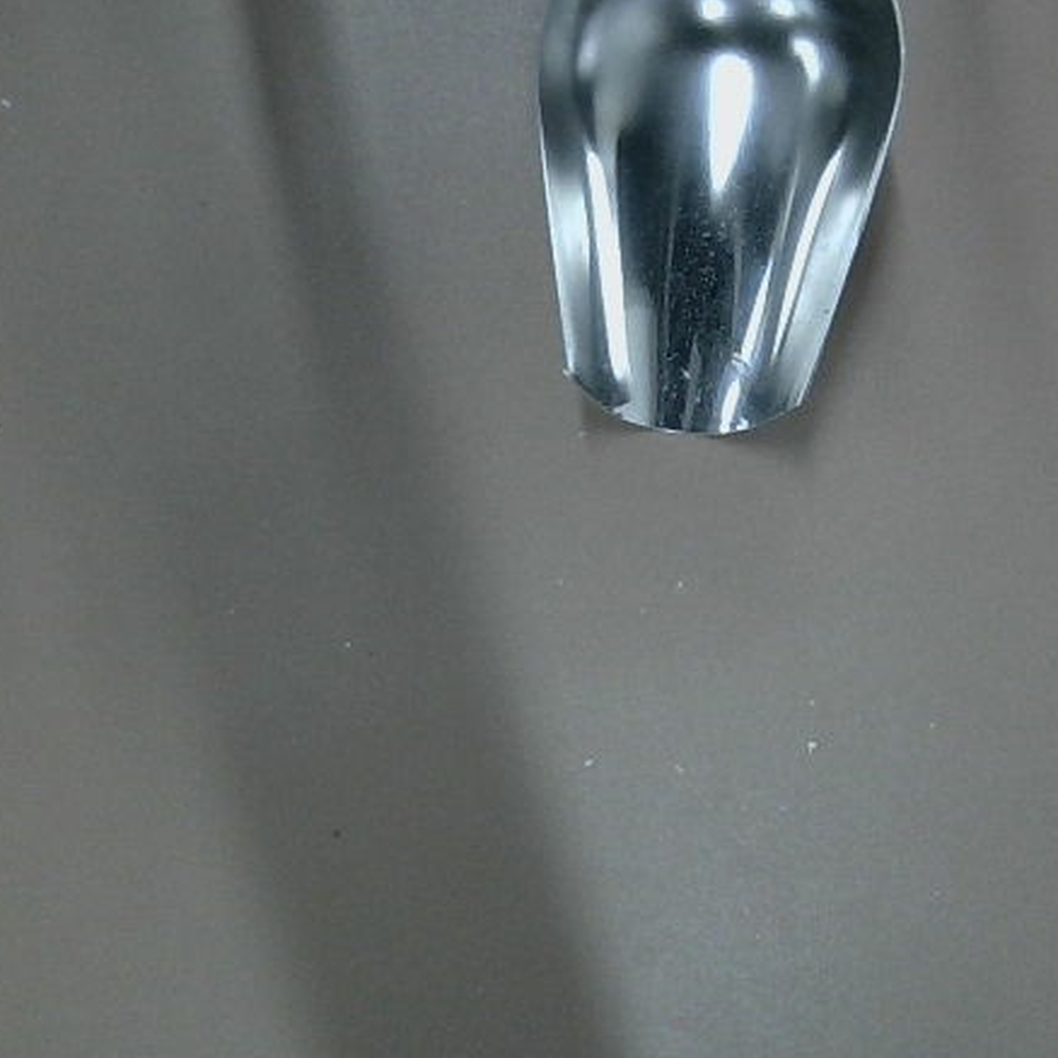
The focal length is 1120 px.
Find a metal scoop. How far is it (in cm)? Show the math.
Pixel: (721, 44)
Edge pixels: (544, 166), (880, 166)
Apparent span = 880 − 544 = 336 px
Actual span ≈ 9.4 cm
Distance from the camera = focal length × actual span ÷ apparent span = 1120 × 9.4 ÷ 336 = 31.3 cm
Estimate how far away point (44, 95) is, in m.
0.333
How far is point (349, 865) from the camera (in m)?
0.342
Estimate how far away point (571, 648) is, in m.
0.340
